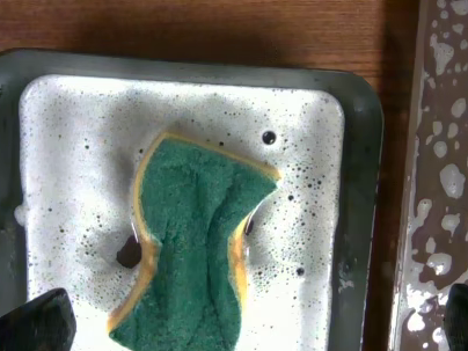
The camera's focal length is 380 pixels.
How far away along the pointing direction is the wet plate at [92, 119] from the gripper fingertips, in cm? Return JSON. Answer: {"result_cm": 11.9}
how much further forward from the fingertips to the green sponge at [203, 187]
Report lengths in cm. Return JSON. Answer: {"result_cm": 9.2}
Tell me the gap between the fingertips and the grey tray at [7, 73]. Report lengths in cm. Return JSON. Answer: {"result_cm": 15.7}
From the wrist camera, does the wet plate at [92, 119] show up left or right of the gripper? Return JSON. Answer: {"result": "left"}
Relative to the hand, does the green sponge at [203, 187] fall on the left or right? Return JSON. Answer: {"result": "left"}
